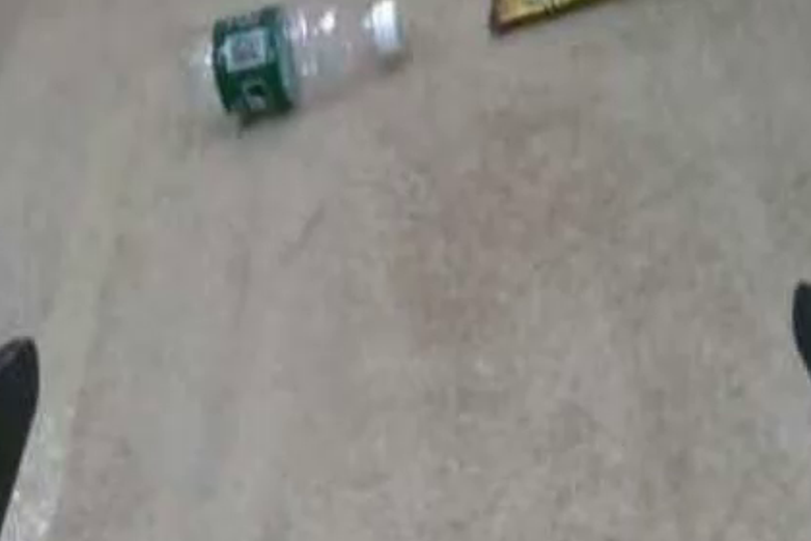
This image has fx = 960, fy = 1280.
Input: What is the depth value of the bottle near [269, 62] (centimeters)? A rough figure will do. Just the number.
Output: 74
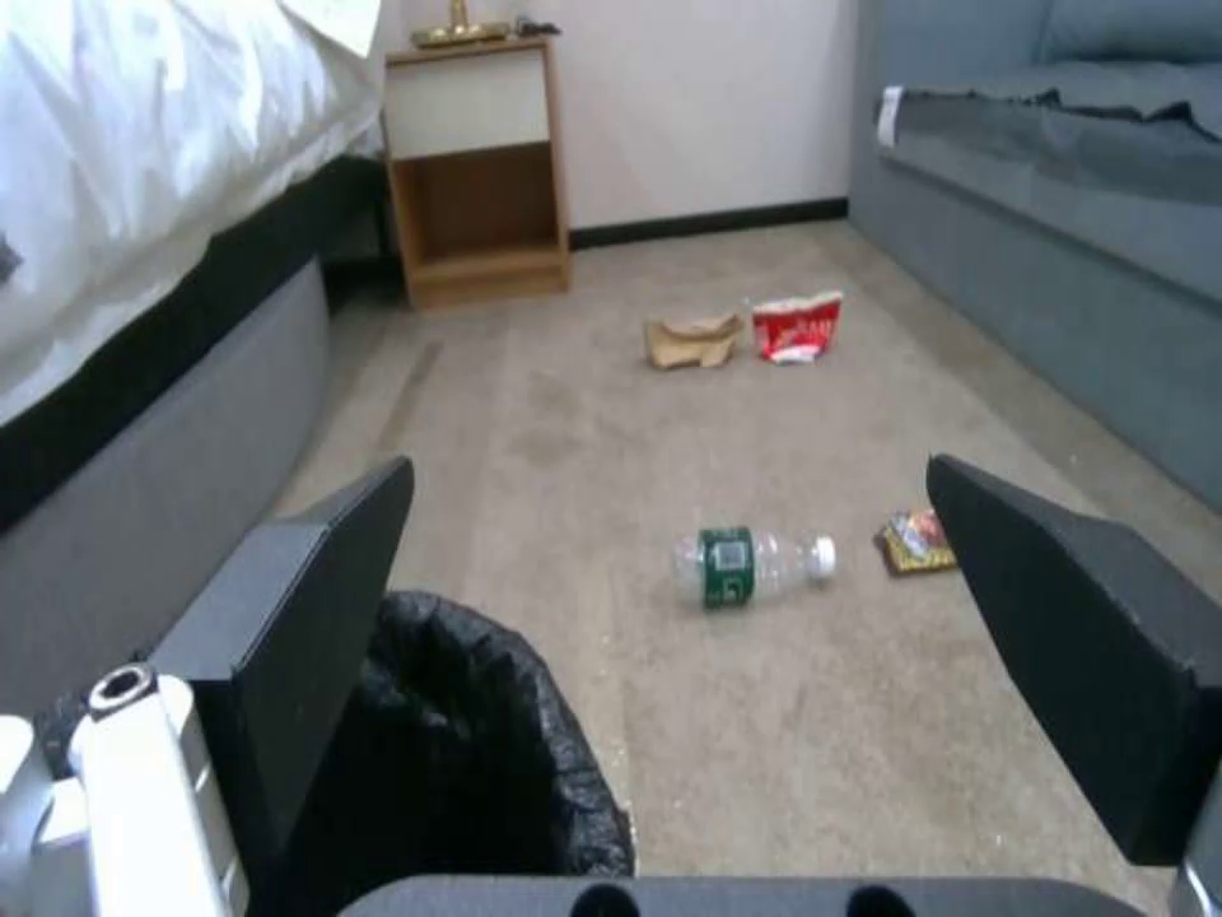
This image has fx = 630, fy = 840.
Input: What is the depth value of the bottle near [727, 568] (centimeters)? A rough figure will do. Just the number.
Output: 66
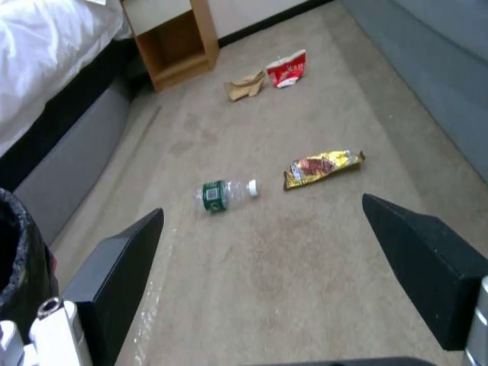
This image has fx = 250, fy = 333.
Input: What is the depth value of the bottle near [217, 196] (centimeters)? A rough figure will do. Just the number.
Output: 67
